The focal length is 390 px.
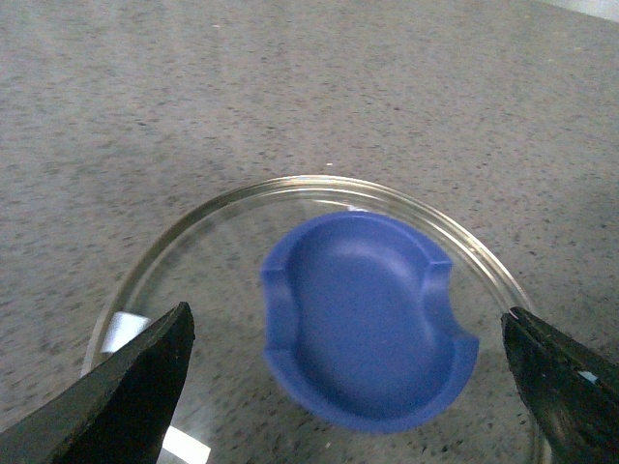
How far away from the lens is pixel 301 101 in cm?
23.3

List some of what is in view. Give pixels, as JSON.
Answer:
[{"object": "glass lid", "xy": [319, 183]}]

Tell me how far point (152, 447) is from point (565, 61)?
37.0cm

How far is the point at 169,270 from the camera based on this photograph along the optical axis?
15.4 centimetres

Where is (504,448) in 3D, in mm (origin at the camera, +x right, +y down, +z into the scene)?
(66, 71, 129)

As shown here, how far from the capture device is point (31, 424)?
60 millimetres

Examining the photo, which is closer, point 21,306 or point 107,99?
point 21,306

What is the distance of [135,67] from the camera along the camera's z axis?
0.777 ft

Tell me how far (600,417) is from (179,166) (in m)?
0.182

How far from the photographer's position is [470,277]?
16.8 centimetres

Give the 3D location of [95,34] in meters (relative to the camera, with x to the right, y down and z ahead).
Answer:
(-0.142, -0.136, 0.254)

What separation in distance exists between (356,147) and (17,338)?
17.3cm

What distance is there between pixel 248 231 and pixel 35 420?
114mm

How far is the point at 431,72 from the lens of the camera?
10.53 inches

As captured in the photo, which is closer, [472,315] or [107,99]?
[472,315]

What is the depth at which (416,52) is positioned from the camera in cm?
28.3

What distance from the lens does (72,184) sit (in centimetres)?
17.8

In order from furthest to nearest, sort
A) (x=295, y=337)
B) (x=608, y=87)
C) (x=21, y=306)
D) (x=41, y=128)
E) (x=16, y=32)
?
(x=608, y=87), (x=16, y=32), (x=41, y=128), (x=21, y=306), (x=295, y=337)
